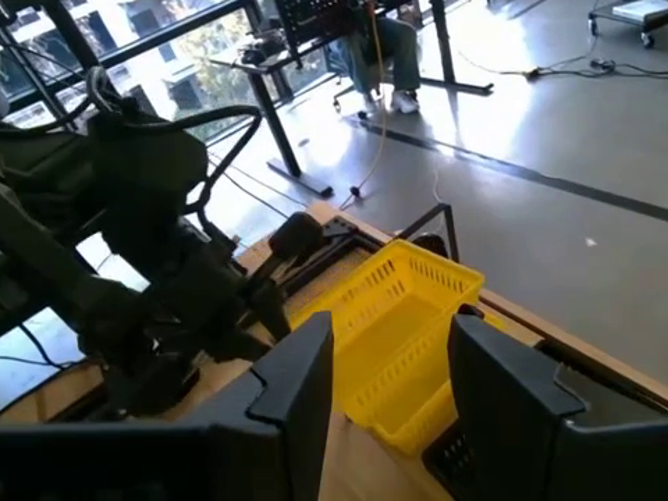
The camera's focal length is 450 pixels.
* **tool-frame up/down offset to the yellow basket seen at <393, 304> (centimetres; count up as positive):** -19.8
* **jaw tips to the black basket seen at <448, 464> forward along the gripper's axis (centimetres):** 22.2
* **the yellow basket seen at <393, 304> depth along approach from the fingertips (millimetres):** 400
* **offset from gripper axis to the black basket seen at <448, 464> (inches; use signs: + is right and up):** [3.1, -10.7]
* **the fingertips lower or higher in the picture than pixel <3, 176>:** lower
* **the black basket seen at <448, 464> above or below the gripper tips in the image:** below
